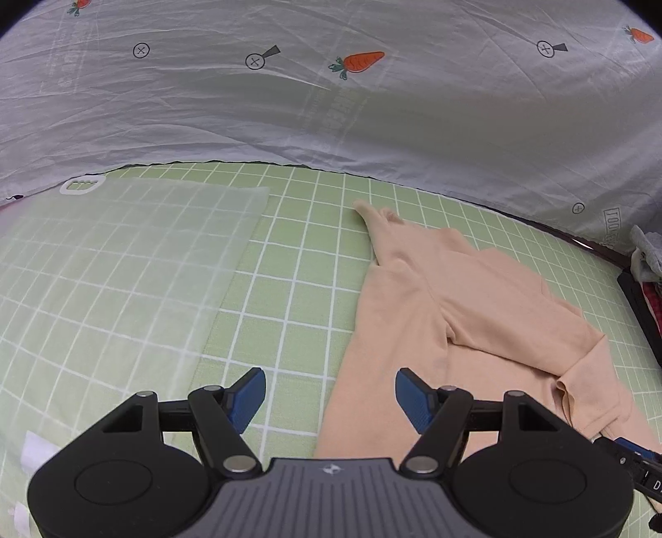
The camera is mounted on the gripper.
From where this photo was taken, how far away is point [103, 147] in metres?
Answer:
approx. 0.358 meters
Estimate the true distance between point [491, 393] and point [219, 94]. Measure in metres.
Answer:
approx. 0.502 meters
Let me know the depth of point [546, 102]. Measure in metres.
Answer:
approx. 0.293 meters
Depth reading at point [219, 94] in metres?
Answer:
approx. 0.357 meters
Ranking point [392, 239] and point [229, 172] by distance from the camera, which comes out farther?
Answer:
point [229, 172]
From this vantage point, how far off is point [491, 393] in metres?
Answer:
approx. 0.235 meters
